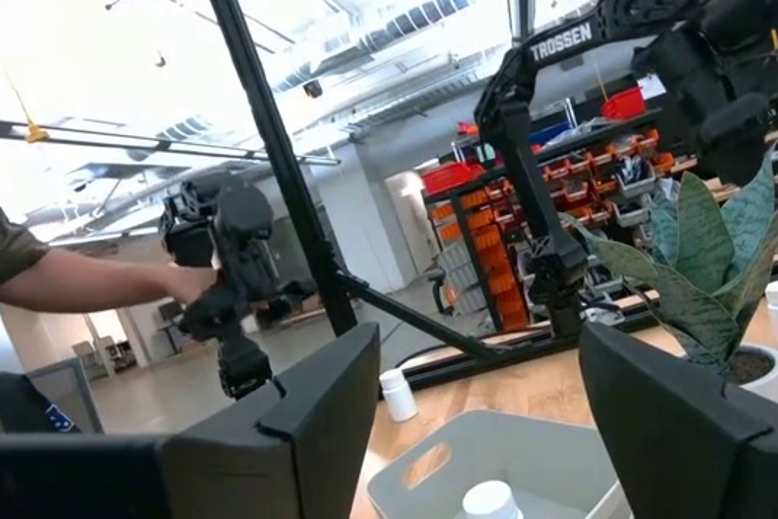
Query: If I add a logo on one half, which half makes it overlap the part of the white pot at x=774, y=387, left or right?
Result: Right
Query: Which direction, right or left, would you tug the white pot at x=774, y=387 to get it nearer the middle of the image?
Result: Left
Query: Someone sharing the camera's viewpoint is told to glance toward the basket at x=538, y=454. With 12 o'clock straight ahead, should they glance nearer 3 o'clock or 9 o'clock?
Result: 3 o'clock
